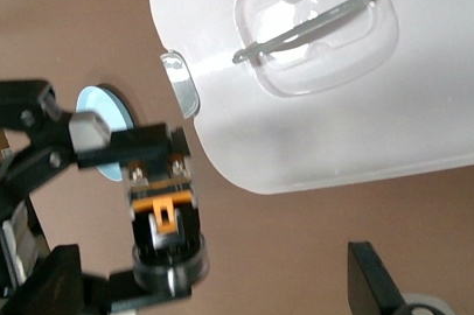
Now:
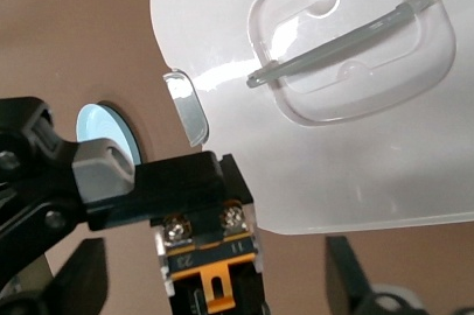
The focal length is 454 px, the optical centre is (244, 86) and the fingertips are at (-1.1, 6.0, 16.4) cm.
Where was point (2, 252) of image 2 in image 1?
[21, 180]
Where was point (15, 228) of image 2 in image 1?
[31, 164]
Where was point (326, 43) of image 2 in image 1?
[296, 26]
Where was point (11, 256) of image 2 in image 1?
[27, 183]
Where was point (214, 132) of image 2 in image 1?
[204, 105]
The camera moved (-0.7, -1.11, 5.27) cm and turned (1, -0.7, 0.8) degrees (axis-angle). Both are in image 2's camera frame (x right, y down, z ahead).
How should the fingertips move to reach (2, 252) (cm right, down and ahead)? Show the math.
Same point in image 1: (21, 180)
Lens distortion: small
Corrected for the turn = (21, 180) rotated by (-1, 0.7, -0.8) degrees = (28, 191)
Parallax in y = 191 - 252 = -61 px
Pixels from centre = 191 - 86 = 105 px
Depth = (focal length * move down - pixels from centre * move ahead) / parallax = (454 * (-1.11) - 105 * 5.27) / (-61) = (-503.94 - 553.35) / (-61) = -1057.29 / (-61) = 17.3 cm
Right of the camera = (x - centre x) * depth / focal length = (2 - 244) * 17.3 / 454 = -9.2 cm
Down from the camera = (y - centre y) * depth / focal length = (252 - 86) * 17.3 / 454 = 6.3 cm
From the fingertips = (right, down, depth) - fingertips = (-9.2, 6.3, 17.3) - (-1.1, 6.0, 16.4) = (-8.1, 0.3, 0.9) cm
Would the fingertips close on that exact spot? no
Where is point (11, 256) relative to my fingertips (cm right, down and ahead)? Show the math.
Same point in image 1: (27, 183)
Lens distortion: small
Corrected for the turn = (27, 183) rotated by (-1, 0.7, -0.8) degrees = (34, 194)
Parallax in y = 194 - 256 = -62 px
Pixels from centre = 194 - 86 = 108 px
Depth = (focal length * move down - pixels from centre * move ahead) / parallax = (454 * (-1.11) - 108 * 5.27) / (-62) = (-503.94 - 569.16) / (-62) = -1073.1 / (-62) = 17.3 cm
Right of the camera = (x - centre x) * depth / focal length = (11 - 244) * 17.3 / 454 = -8.9 cm
Down from the camera = (y - centre y) * depth / focal length = (256 - 86) * 17.3 / 454 = 6.5 cm
From the fingertips = (right, down, depth) - fingertips = (-8.9, 6.5, 17.3) - (-1.1, 6.0, 16.4) = (-7.8, 0.5, 0.9) cm
Would the fingertips close on that exact spot? no
